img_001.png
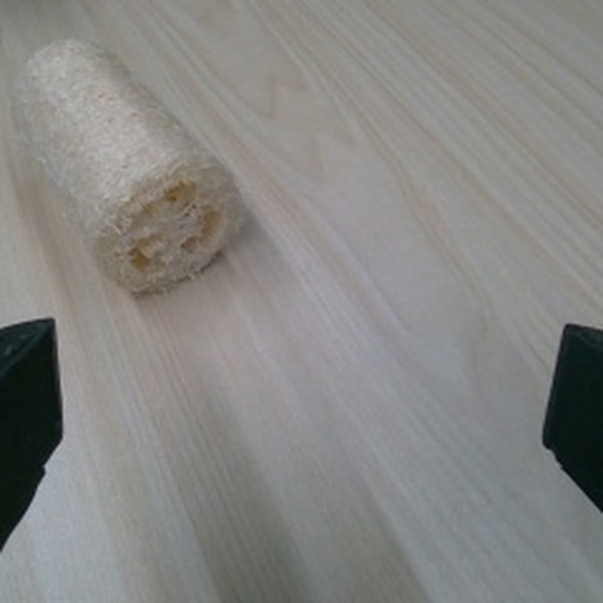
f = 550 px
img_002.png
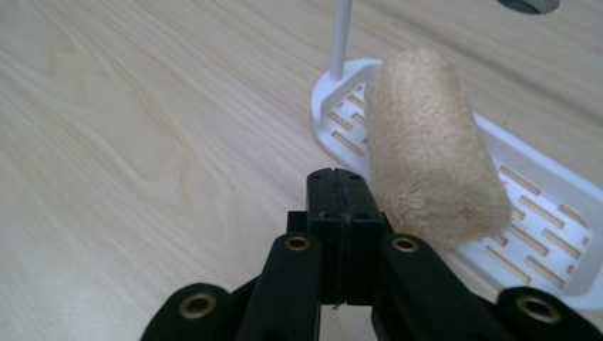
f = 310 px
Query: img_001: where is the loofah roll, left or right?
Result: left
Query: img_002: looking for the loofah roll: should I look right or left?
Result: right
